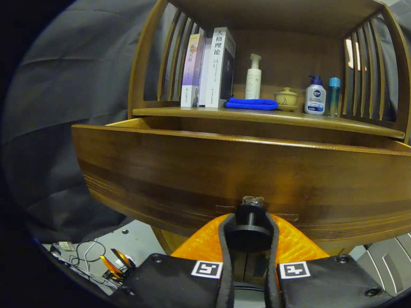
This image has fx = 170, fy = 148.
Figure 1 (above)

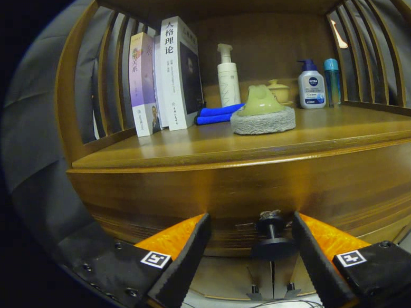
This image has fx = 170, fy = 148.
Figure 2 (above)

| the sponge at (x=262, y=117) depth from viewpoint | 16 cm |
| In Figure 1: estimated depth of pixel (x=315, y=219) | 14 cm |
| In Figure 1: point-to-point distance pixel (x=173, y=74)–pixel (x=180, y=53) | 8 cm |
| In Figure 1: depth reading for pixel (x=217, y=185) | 16 cm |
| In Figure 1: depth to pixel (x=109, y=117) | 81 cm |
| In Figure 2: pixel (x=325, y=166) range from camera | 11 cm |
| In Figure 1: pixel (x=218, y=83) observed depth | 40 cm |
